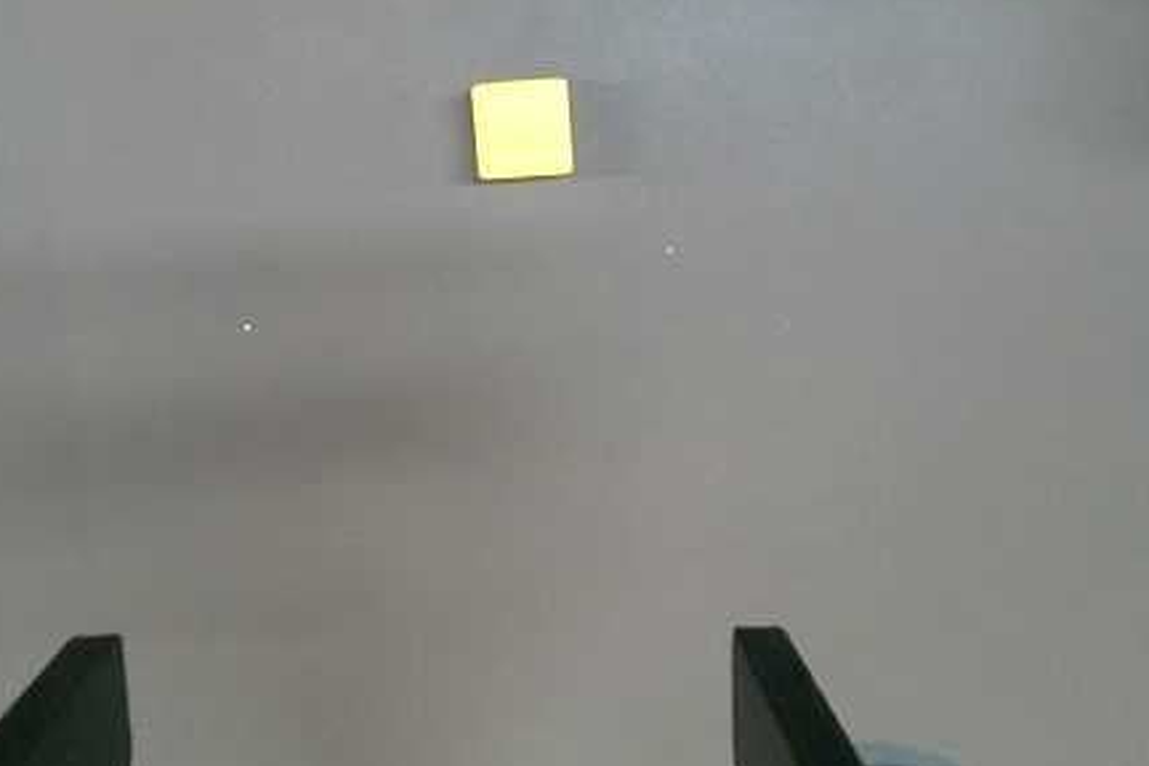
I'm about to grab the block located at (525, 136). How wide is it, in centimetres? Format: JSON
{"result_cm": 5.1}

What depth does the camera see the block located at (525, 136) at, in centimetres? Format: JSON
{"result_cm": 53.2}

